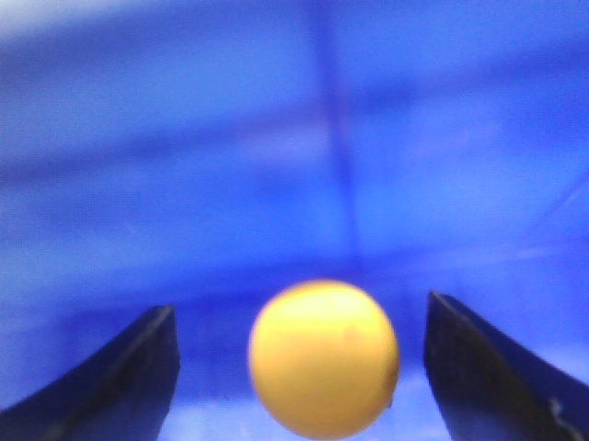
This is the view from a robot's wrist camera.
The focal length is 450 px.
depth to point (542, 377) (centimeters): 7.7
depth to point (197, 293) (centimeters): 17.1
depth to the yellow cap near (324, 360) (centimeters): 10.9
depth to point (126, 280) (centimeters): 14.8
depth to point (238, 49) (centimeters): 6.1
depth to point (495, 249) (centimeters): 16.7
